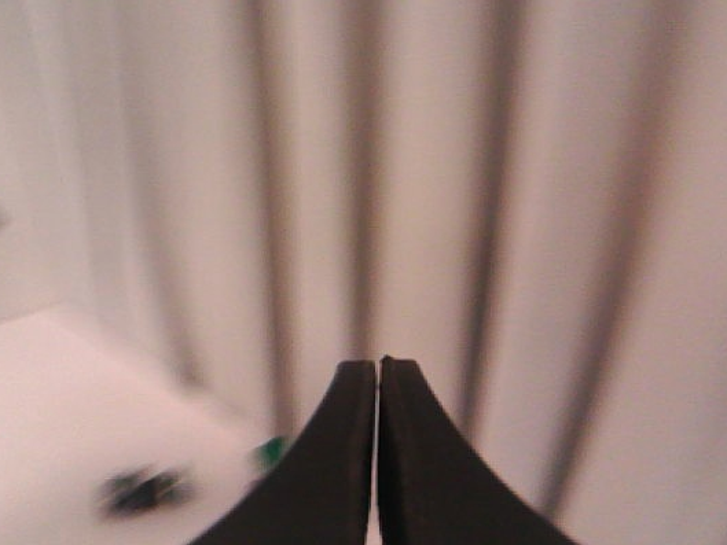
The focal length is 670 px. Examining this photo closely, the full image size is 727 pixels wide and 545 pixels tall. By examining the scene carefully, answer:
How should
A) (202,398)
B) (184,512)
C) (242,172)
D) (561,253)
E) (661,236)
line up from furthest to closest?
(202,398), (184,512), (242,172), (561,253), (661,236)

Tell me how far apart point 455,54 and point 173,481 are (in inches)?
19.68

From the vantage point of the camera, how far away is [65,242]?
0.88 metres

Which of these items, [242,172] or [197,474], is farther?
[197,474]

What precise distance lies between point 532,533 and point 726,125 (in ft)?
1.17

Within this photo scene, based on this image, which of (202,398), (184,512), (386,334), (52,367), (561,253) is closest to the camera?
(561,253)

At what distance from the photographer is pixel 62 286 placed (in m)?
0.94

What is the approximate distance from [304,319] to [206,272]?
144 millimetres

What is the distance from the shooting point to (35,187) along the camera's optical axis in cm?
87.4

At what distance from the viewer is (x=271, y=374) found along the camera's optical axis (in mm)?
737

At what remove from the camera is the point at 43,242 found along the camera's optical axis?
91.8 cm

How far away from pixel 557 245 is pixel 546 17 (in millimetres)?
147

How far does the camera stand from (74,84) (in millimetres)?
738

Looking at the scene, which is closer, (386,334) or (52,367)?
(386,334)

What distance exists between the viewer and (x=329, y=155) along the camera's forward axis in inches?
22.03

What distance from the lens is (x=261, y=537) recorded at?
6.5 centimetres

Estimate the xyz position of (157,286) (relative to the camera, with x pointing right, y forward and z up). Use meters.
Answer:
(-0.244, 0.810, -0.016)

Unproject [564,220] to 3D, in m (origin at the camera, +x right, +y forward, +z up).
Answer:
(0.133, 0.447, 0.035)

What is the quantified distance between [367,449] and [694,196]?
13.83 inches

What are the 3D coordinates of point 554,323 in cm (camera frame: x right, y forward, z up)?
(13.5, 47.9, -3.6)

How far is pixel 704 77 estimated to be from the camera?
36.1 cm

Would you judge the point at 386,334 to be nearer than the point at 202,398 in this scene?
Yes

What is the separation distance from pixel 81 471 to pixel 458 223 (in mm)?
493
